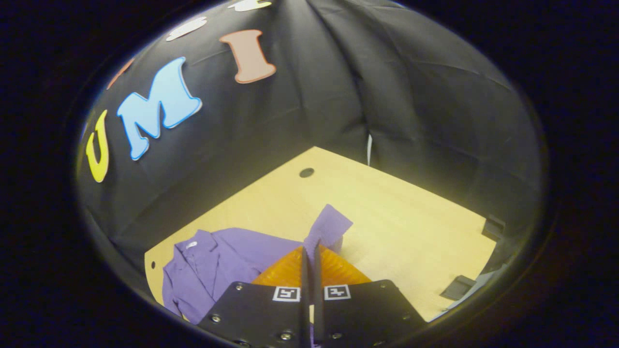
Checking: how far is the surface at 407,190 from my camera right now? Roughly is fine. It's 35 cm away.
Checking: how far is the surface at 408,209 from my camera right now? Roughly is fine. It's 30 cm away.
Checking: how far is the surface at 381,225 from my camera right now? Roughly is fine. It's 29 cm away.
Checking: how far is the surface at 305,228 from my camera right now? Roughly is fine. It's 35 cm away.
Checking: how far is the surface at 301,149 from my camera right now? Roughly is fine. It's 63 cm away.
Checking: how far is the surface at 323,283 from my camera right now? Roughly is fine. It's 8 cm away.
